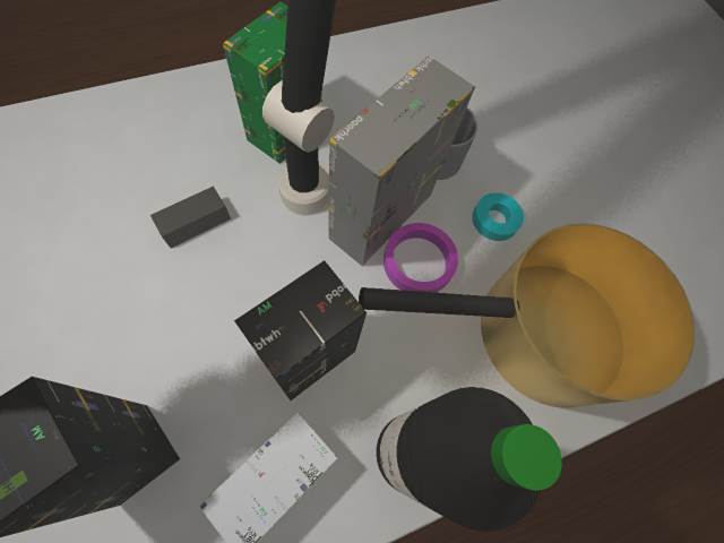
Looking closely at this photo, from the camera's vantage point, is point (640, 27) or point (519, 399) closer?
point (519, 399)

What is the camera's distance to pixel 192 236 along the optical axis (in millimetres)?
579

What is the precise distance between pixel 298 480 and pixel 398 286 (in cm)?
26.3

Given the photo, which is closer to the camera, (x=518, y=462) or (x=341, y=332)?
(x=518, y=462)

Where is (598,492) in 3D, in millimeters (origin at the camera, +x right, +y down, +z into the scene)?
(730, 681, 1318)

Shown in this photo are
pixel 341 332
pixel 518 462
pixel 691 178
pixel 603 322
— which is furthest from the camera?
pixel 691 178

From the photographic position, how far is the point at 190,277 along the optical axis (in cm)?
55.9

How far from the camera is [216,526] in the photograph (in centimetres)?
39.8

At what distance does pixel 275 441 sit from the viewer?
430 millimetres

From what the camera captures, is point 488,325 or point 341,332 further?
point 488,325

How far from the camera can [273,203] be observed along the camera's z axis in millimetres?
611

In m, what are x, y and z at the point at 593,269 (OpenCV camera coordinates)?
(0.309, -0.002, 0.573)

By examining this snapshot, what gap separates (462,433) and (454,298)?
0.660 feet

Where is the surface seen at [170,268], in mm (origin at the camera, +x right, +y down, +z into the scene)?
(-251, -4, 561)

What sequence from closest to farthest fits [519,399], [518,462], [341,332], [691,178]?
1. [518,462]
2. [341,332]
3. [519,399]
4. [691,178]

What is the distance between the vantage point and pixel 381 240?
1.880 ft

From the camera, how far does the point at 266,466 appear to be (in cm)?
42.1

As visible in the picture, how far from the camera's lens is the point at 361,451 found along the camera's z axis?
1.620ft

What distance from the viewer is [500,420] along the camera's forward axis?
0.248m

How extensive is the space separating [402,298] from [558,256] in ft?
0.894

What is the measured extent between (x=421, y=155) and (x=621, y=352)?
0.375m

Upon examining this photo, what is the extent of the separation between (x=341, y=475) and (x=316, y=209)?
1.118 feet

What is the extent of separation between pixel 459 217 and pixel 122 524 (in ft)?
1.811
